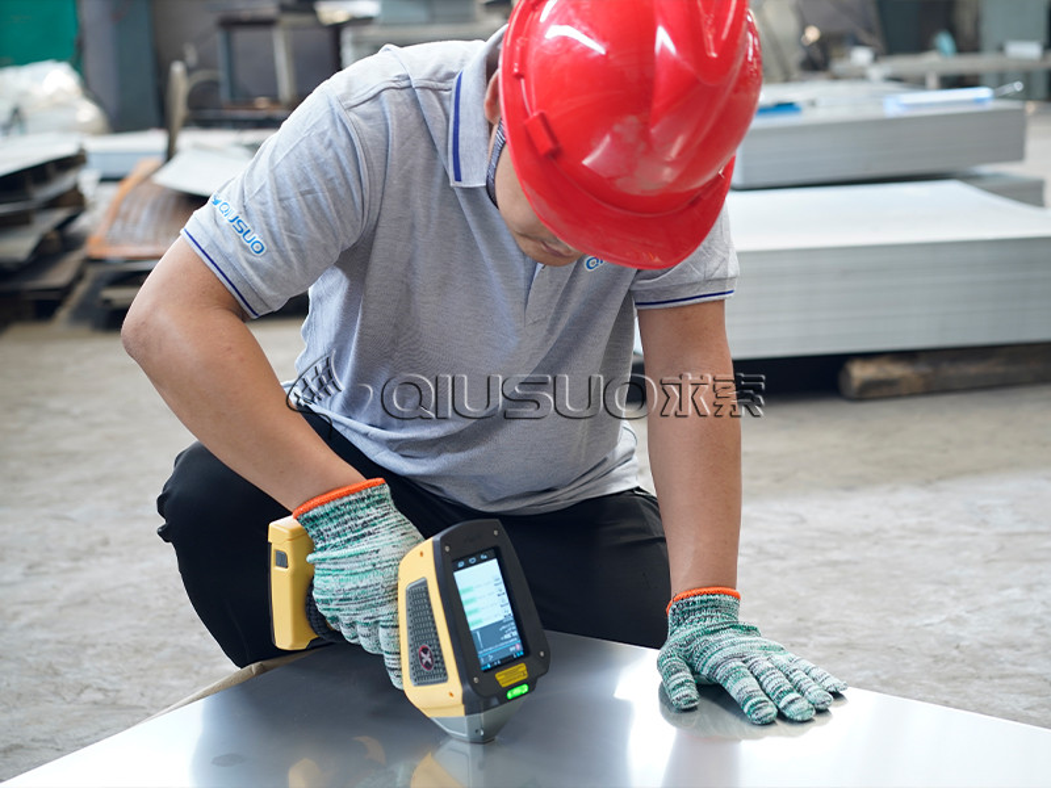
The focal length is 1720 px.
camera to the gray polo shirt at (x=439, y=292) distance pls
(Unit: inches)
That's 75.1 inches.

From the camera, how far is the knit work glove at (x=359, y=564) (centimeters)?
Approximately 170.0 centimeters.

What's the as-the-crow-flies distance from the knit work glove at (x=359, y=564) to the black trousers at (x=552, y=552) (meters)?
Best guess: 0.408 meters.

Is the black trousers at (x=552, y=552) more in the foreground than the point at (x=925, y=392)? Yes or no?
Yes.

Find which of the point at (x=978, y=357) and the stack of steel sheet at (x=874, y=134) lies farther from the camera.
That's the stack of steel sheet at (x=874, y=134).

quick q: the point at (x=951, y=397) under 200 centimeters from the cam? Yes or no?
No.

